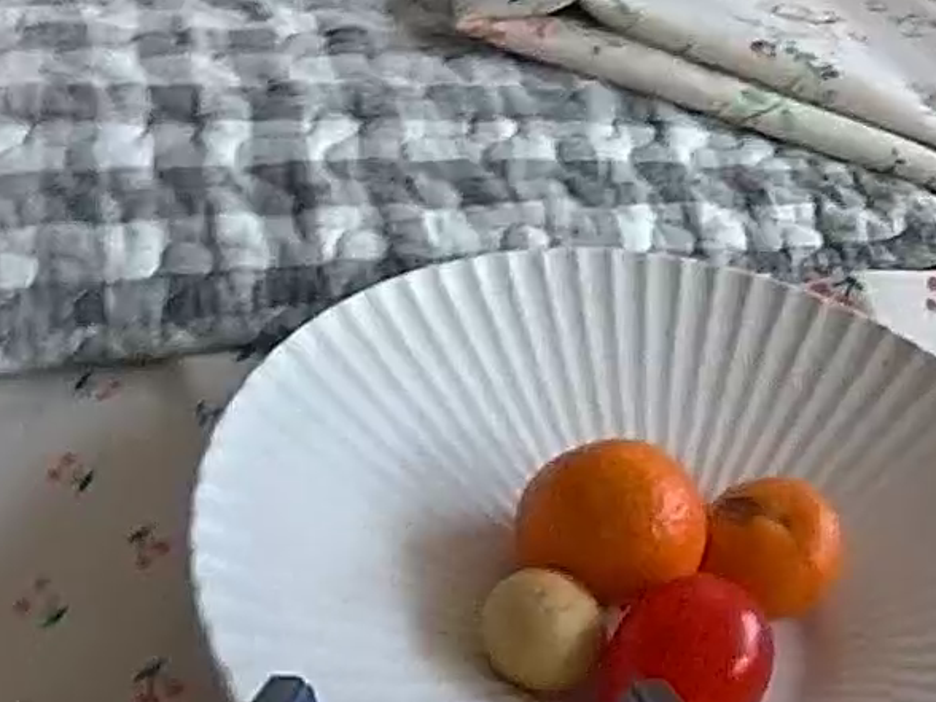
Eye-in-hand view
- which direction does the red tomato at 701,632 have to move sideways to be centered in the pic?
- left
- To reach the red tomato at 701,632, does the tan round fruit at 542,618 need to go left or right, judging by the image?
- right
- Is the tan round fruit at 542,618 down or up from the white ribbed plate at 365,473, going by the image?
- down
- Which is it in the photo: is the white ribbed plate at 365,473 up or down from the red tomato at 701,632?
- up
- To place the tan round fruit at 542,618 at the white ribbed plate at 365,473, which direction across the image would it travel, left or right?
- left
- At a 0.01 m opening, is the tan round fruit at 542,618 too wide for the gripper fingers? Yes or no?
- yes
